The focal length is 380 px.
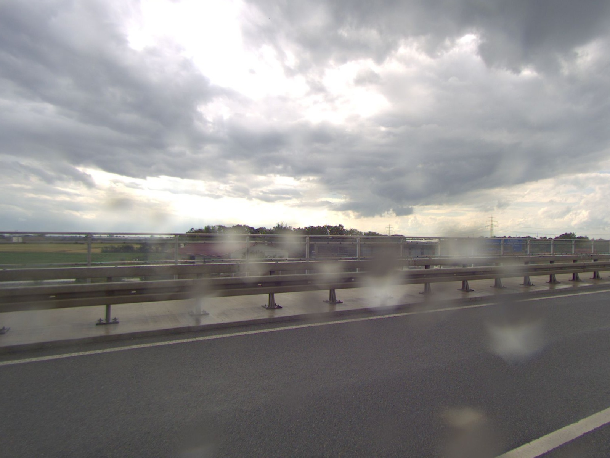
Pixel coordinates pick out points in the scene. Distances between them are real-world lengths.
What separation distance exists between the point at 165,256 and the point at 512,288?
29.0ft

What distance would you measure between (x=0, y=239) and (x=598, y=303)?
41.7 ft

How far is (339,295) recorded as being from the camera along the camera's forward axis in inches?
314

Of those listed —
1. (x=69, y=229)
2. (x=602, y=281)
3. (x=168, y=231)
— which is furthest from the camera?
(x=602, y=281)

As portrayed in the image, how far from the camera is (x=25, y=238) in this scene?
812cm

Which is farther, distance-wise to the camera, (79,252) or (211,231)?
(211,231)

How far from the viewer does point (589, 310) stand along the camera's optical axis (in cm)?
708

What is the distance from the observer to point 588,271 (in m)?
13.2

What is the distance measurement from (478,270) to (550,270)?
3.38 metres

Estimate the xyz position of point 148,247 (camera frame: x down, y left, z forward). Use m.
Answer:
(0.41, 3.72, 9.20)

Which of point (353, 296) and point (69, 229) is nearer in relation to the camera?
point (353, 296)

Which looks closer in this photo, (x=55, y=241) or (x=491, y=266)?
(x=55, y=241)

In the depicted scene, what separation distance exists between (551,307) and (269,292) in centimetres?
569

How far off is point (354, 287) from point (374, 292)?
792mm

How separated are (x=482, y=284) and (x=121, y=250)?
9087mm

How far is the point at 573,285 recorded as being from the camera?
10244mm

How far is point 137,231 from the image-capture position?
9035 mm

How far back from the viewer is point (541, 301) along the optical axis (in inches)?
312

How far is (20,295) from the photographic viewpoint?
5.25 m

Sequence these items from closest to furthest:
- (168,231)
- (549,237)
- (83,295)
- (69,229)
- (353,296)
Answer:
(83,295)
(353,296)
(69,229)
(168,231)
(549,237)

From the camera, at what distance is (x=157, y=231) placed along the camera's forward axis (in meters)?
9.23

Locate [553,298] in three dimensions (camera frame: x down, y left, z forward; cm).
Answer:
(154, -576, 835)

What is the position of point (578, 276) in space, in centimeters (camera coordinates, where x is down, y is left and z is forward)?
(151, -914, 1196)
